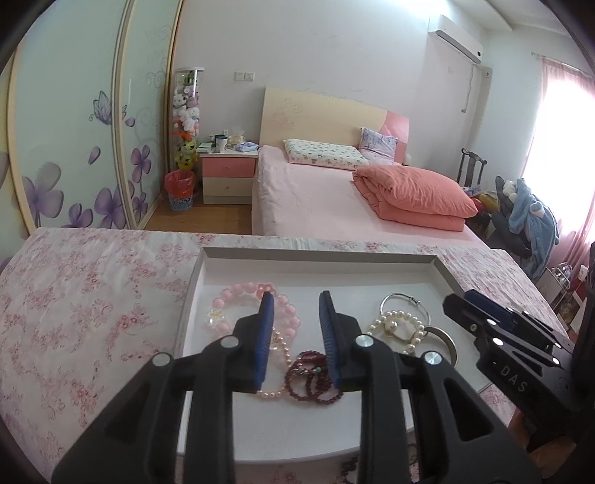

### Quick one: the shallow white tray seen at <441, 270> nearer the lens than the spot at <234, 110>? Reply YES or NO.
YES

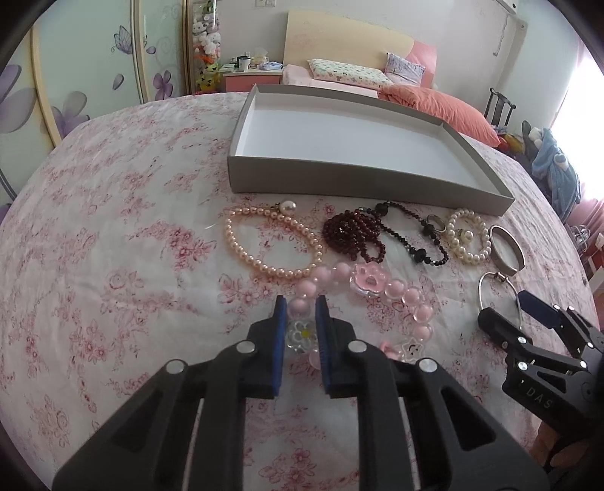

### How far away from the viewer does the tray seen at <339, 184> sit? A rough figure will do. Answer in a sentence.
The camera is 17 centimeters from the tray seen at <339, 184>.

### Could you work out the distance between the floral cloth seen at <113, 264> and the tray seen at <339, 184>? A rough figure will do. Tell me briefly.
Best guess: 18 centimeters.

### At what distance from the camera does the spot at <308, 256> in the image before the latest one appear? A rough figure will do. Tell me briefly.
Maybe 26 centimeters.

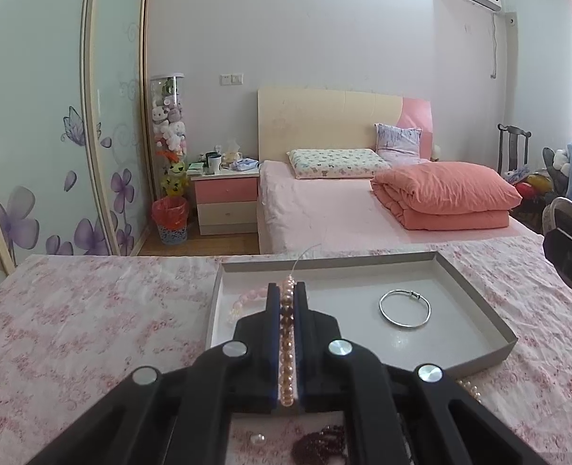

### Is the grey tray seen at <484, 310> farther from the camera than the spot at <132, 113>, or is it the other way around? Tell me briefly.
Probably the spot at <132, 113>.

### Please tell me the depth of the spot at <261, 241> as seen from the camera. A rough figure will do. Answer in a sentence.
I'd say 163 centimeters.

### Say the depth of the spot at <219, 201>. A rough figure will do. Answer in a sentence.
Its depth is about 194 centimeters.

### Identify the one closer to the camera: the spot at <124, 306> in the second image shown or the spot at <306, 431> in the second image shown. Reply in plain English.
The spot at <306, 431> in the second image shown, it seems.

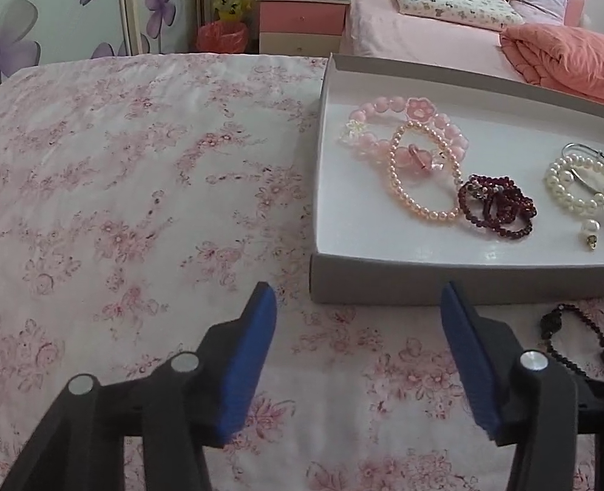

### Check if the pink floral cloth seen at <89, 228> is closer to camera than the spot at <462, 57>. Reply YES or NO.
YES

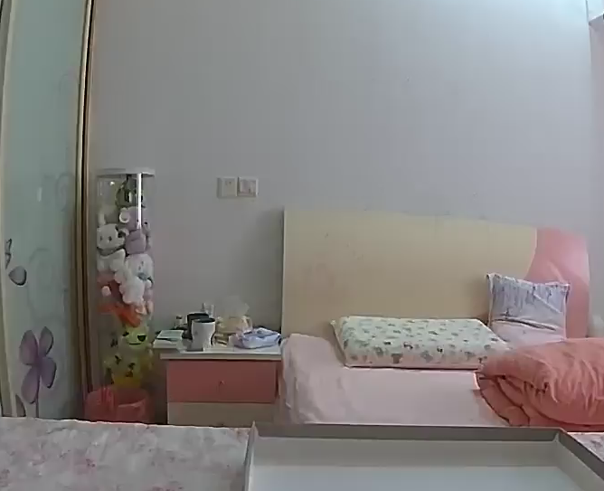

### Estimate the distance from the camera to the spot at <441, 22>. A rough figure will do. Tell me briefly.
246 centimeters from the camera.

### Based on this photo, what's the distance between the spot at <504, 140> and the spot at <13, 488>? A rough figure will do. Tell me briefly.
Somewhere around 252 centimeters.

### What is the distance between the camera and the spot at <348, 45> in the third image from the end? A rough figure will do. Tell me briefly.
Looks like 189 centimeters.

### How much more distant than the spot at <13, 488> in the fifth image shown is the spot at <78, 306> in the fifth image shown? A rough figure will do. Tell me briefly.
185 centimeters.

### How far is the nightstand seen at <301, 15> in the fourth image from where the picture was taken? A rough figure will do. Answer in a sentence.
It's 156 centimeters away.

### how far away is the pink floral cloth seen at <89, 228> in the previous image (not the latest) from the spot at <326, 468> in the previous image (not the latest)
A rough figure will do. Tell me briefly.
Around 17 centimeters.

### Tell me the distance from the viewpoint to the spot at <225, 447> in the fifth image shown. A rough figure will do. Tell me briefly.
51 centimeters or so.

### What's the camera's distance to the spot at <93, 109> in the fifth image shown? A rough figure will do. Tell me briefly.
Approximately 233 centimeters.

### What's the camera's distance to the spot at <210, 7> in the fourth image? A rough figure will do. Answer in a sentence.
The camera is 176 centimeters from the spot at <210, 7> in the fourth image.

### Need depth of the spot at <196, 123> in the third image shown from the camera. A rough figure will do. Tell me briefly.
Close to 202 centimeters.

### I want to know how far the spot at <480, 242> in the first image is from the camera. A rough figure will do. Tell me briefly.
Roughly 114 centimeters from the viewpoint.

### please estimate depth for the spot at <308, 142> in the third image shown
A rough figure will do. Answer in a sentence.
I'd say 212 centimeters.

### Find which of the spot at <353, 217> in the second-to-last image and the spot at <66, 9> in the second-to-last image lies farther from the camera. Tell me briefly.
The spot at <66, 9> in the second-to-last image.

